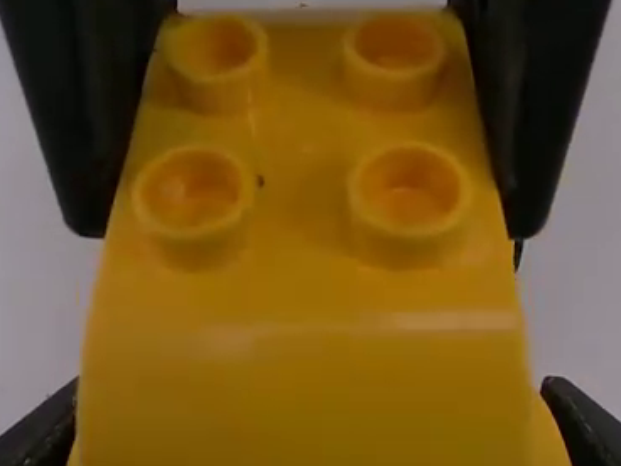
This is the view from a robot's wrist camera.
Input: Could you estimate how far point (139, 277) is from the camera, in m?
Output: Looks like 0.056 m.
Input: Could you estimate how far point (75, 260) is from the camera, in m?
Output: Looks like 0.124 m.
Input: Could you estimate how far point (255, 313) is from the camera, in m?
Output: Looks like 0.054 m.
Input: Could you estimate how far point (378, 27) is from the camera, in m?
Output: Looks like 0.067 m.
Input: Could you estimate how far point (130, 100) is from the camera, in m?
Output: Looks like 0.063 m.
